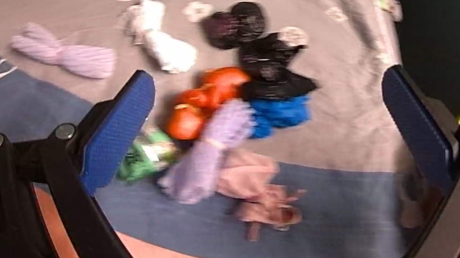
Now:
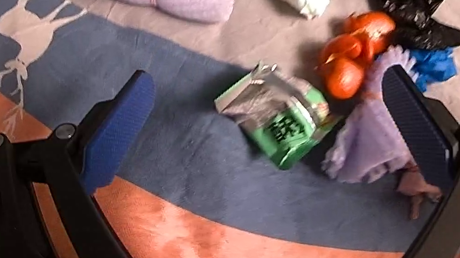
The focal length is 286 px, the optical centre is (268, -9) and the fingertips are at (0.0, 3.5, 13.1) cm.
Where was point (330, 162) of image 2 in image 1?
[163, 186]
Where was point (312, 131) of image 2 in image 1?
[154, 162]
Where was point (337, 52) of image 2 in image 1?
[183, 103]
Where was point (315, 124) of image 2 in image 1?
[158, 157]
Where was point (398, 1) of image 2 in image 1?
[259, 54]
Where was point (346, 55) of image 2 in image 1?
[193, 105]
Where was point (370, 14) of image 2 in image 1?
[225, 68]
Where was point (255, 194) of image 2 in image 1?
[117, 204]
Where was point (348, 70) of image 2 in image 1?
[186, 118]
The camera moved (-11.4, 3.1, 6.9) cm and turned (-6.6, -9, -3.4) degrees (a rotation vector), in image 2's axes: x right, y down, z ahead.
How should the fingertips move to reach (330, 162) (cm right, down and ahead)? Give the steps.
Match in image 1: (163, 186)
Lens distortion: too large to triangulate
Depth by eye ≈ 16.9 cm
Right of the camera ≈ 4.3 cm
Down from the camera ≈ 11.9 cm
From the fingertips = (right, down, depth) - fingertips = (4.3, 11.9, 16.9) - (0.0, 3.5, 13.1) = (4.3, 8.4, 3.8) cm
Between the fingers? no
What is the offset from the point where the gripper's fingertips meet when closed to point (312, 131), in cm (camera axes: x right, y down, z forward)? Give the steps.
Match in image 1: (154, 162)
Lens distortion: too large to triangulate
Depth by eye ≈ 18.7 cm
Right of the camera ≈ 3.2 cm
Down from the camera ≈ 10.1 cm
From the fingertips = (right, down, depth) - fingertips = (3.2, 10.1, 18.7) - (0.0, 3.5, 13.1) = (3.2, 6.6, 5.6) cm
Between the fingers? no
